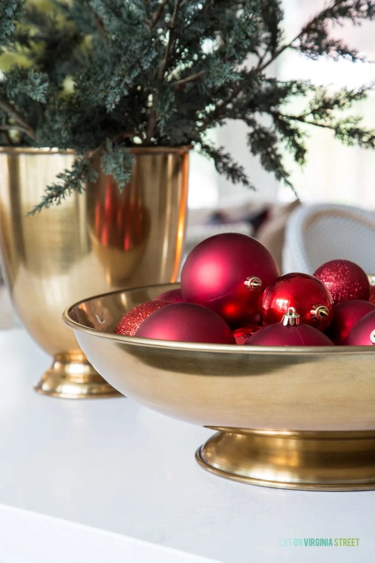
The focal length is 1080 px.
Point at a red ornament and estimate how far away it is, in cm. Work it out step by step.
Pixel: (186, 325)
Opposite edges: (143, 322), (230, 329)
Size in pixels = sqrt((230 - 143)**2 + (329 - 322)**2) = 87 px
Actual size ~ 7.2 cm
Distance = focal length * actual size / size in pixels = 1080 * 7.2 / 87 = 89.4 cm
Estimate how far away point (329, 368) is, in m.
0.825
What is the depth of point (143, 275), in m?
1.251
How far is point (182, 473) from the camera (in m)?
0.963
